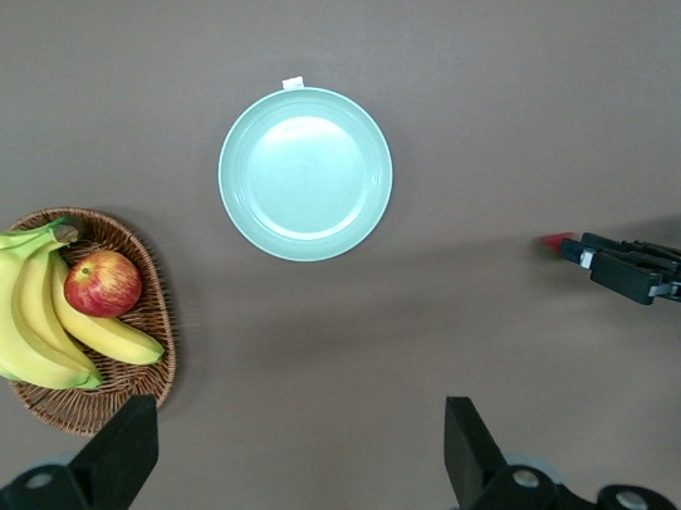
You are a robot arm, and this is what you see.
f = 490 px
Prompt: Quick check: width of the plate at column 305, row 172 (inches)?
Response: 7.7 in

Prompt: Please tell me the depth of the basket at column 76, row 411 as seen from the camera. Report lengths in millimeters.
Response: 591 mm

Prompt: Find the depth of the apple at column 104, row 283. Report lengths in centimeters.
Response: 52.2 cm

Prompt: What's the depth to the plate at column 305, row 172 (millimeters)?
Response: 570 mm

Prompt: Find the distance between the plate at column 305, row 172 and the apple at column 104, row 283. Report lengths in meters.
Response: 0.252 m

